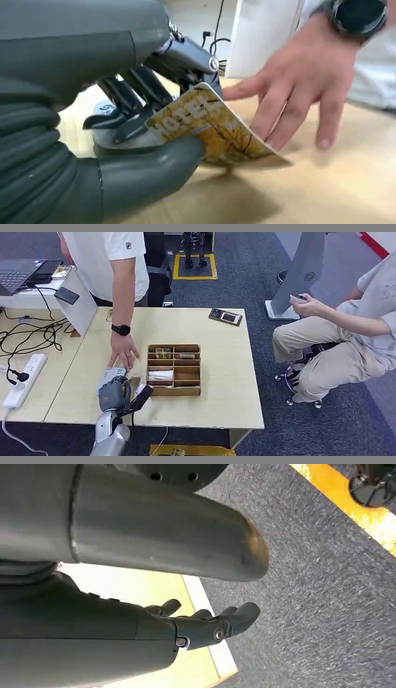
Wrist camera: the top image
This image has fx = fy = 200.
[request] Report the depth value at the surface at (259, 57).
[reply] 49.5 centimetres
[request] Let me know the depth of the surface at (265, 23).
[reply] 46.2 centimetres
